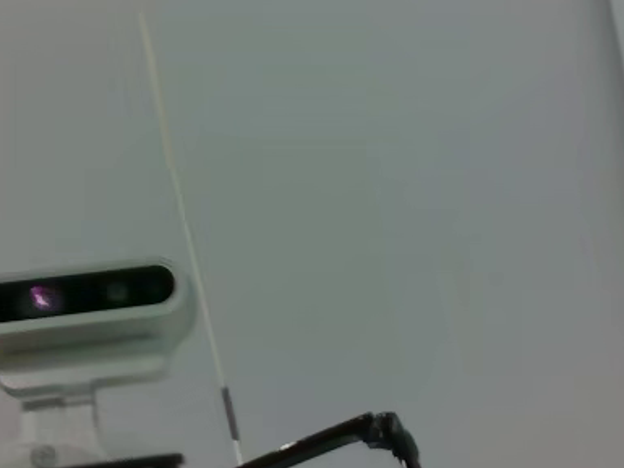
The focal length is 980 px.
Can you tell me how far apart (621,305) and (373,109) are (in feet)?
0.88

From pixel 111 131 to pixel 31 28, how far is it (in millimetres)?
98

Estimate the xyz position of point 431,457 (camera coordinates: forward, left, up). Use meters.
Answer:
(0.836, -0.101, -0.190)

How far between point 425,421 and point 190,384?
0.20 m

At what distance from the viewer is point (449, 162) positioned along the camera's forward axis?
81.3cm

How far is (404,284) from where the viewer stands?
818 mm

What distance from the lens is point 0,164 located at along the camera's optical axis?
75.9 centimetres

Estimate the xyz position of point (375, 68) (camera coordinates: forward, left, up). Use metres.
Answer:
(0.799, -0.051, 0.134)

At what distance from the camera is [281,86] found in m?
0.79

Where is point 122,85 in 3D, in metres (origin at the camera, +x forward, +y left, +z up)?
(0.768, 0.149, 0.117)

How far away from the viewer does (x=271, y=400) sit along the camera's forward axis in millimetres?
813

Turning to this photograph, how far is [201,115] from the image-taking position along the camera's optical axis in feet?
2.56

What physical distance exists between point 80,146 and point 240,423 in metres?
0.26

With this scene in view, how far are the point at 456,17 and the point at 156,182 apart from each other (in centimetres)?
27.6

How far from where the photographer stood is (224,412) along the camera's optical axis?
80.8cm

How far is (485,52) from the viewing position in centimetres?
80.9

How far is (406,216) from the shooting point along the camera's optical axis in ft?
2.67

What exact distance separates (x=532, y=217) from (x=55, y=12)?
41.8 centimetres
